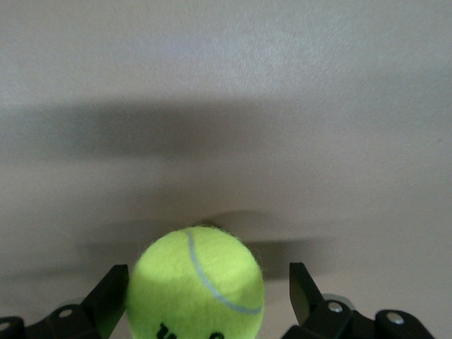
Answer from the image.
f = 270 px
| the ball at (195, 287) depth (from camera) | 11.4 cm |
